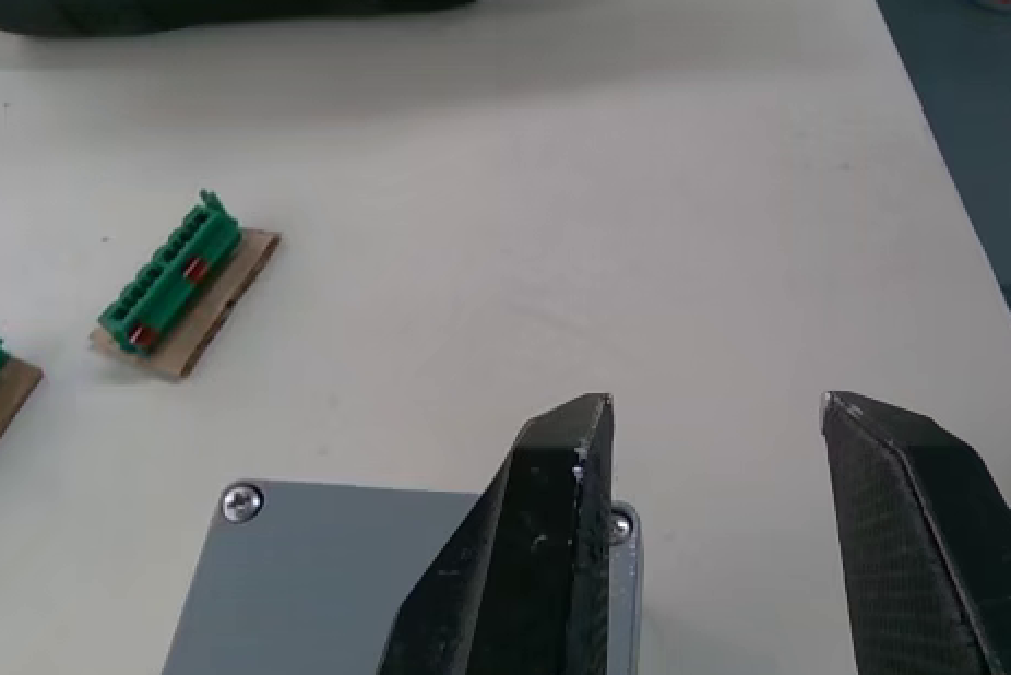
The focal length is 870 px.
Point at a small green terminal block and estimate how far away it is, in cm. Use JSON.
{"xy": [147, 309], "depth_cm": 22.5}
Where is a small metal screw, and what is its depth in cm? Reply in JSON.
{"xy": [239, 505], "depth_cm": 15.2}
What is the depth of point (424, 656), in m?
0.062
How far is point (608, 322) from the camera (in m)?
0.247
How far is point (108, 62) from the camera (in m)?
0.297
